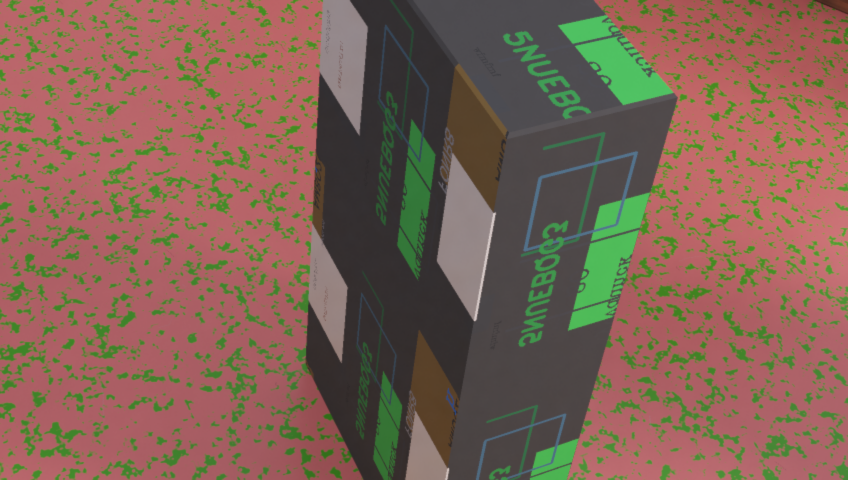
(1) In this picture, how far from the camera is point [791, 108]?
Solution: 55.7 cm.
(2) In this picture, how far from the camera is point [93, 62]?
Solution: 53.6 cm.
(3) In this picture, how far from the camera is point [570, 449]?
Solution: 36.0 cm.
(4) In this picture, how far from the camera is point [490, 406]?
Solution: 32.8 cm.
